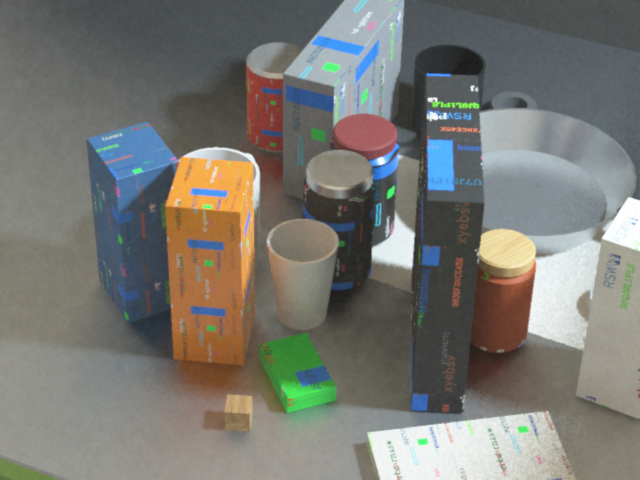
From the camera, how far is the cup at (302, 279)?
~157 centimeters.
Tell me the distance from the viewpoint to the box at (446, 242).
~140 centimeters.
What's the spatial distance between the box at (446, 242) and the cup at (302, 279)?
~22 centimeters.
Estimate how far from the lens the surface at (399, 317) is.
~164 centimeters.
Where along the depth axis is the surface at (225, 249), counting from the camera?
~149 centimeters.
